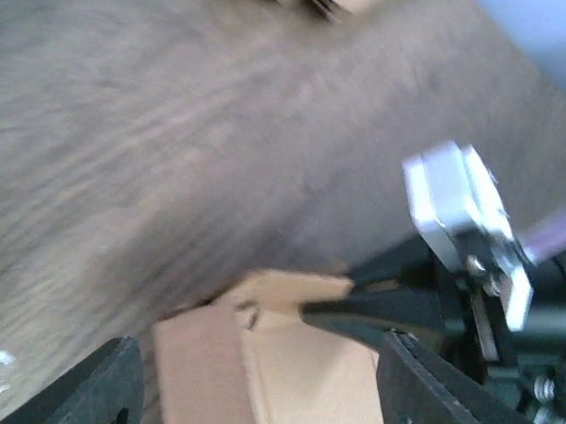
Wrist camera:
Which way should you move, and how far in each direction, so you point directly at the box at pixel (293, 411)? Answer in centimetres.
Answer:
right: 2.4; down: 17.9
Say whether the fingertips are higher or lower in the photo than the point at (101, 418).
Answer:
higher
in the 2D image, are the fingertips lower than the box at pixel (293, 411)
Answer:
no
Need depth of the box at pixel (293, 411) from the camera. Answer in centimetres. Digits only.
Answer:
29.2
